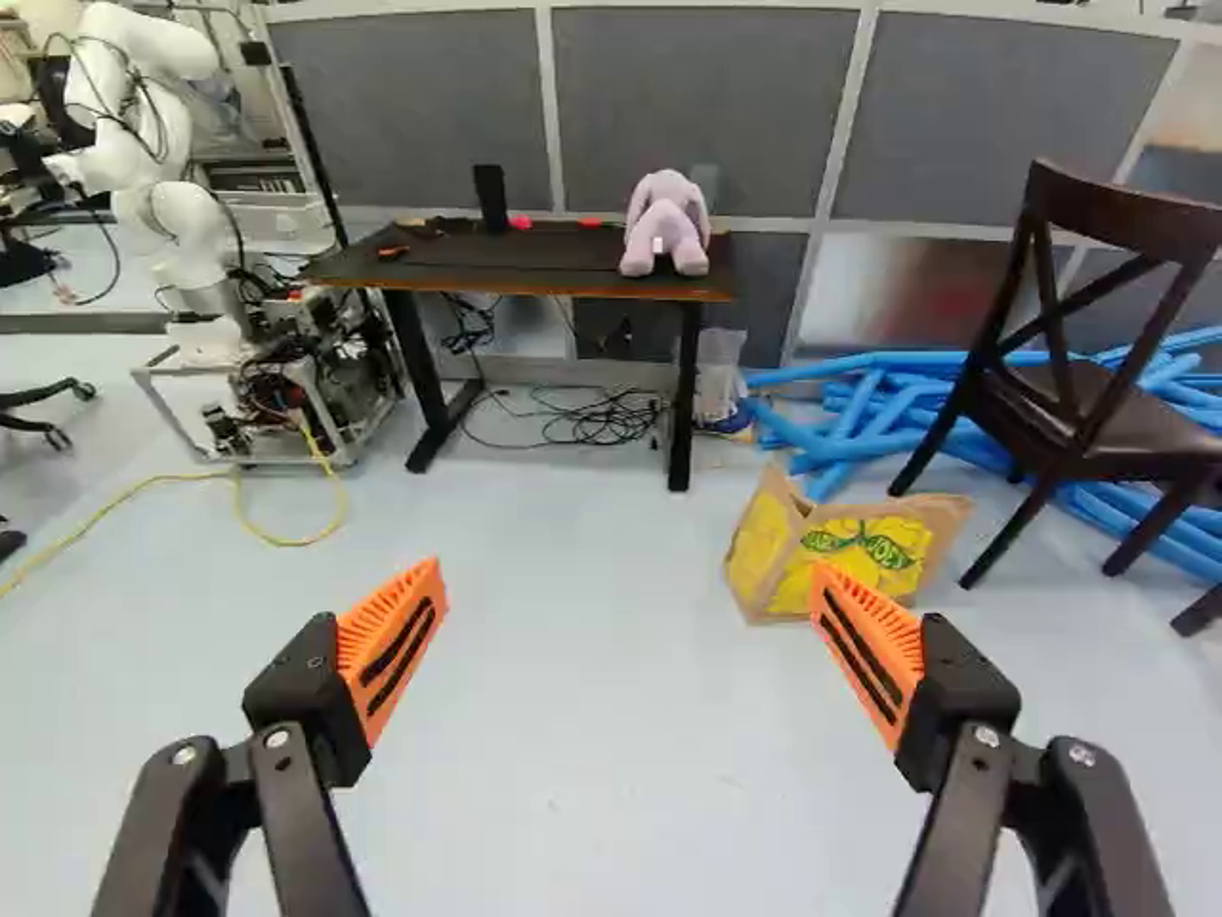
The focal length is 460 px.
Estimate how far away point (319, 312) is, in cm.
133.0
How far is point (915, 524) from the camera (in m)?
1.021
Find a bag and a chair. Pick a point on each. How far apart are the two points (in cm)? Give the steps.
Bag: at (863, 547), depth: about 102.9 cm
Chair: at (1146, 449), depth: about 94.3 cm
Offset in the image plane: about 61.9 cm
Depth offset = 102.9 - 94.3 = 8.6 cm
Straight-line distance = sqrt(offset in the image plane^2 + depth offset^2) = sqrt(61.9^2 + 8.6^2) = 62.5 cm
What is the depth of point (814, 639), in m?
1.083
